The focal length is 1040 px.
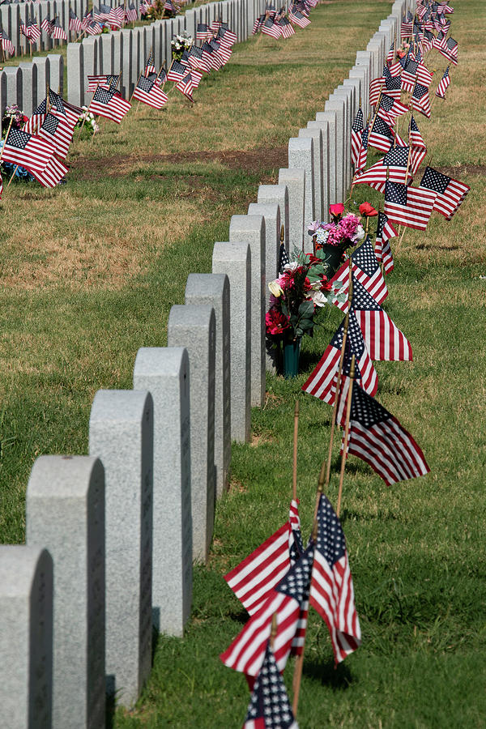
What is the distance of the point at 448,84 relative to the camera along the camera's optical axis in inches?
783

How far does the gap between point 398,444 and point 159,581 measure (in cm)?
135

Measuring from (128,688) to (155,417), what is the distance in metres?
0.94

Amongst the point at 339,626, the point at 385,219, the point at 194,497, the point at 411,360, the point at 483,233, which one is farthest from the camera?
the point at 483,233

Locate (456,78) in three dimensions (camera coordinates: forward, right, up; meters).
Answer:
(23.25, 4.79, 6.41)

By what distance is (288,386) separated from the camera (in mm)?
6898

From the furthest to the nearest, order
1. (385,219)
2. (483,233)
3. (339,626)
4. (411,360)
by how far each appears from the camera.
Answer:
(483,233)
(385,219)
(411,360)
(339,626)

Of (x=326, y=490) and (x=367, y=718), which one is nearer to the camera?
(x=367, y=718)

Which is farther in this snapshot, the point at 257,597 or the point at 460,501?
the point at 460,501

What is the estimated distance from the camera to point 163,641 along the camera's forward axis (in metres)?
3.85

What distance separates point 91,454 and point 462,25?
3454cm

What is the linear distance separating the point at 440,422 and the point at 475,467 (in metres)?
0.70

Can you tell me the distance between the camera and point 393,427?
4.57m

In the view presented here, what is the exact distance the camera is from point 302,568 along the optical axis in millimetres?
3018

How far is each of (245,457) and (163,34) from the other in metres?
21.5

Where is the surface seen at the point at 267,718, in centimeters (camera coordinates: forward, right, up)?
(258, 6, -88)

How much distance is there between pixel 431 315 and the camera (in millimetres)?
8273

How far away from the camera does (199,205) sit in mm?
12219

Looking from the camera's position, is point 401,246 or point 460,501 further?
point 401,246

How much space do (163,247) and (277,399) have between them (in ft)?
13.0

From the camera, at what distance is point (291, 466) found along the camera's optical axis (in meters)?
5.55

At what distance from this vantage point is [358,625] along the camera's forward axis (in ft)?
10.9

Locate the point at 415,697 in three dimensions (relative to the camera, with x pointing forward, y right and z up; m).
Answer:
(3.51, 0.59, -1.13)
